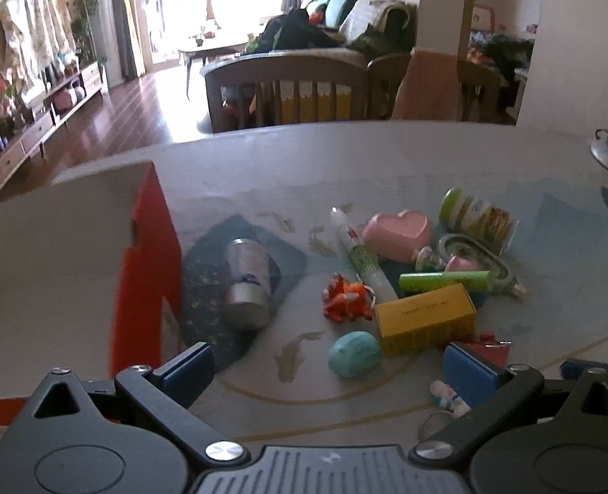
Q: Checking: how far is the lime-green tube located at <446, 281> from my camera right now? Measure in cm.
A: 25.8 centimeters
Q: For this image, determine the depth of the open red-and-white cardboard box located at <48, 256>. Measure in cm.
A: 29.8 centimeters
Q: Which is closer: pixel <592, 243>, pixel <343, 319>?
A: pixel <343, 319>
